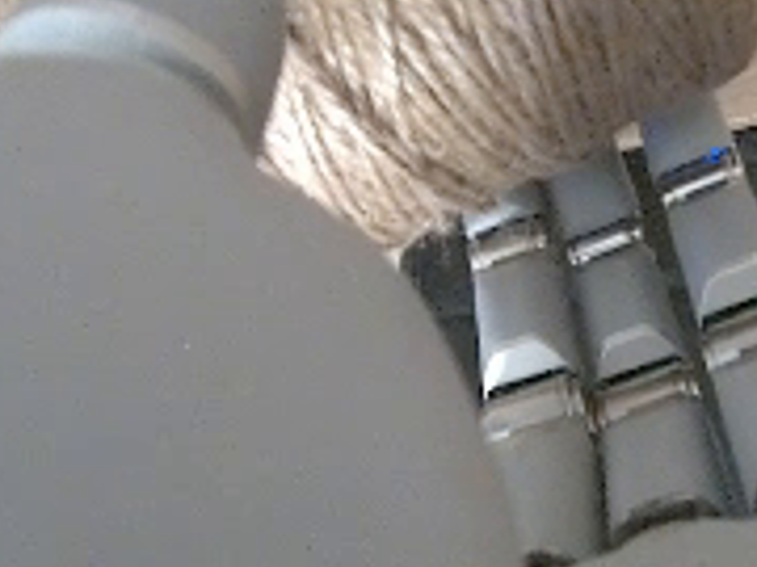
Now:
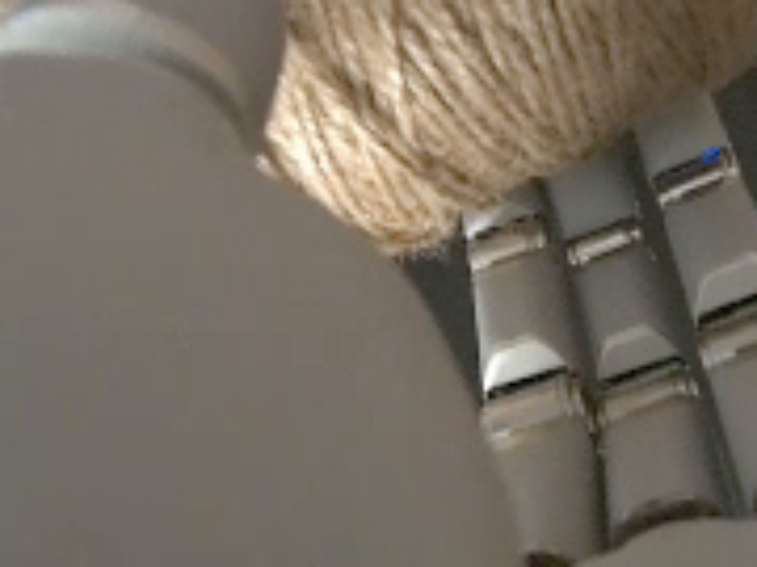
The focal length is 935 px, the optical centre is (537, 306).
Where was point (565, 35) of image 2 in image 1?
moved
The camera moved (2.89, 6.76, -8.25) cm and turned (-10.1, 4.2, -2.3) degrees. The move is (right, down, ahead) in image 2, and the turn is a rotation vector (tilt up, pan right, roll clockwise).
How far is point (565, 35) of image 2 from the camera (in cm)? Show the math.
In image 1: it moved, so can't triangulate
Estimated depth ≈ 12.2 cm
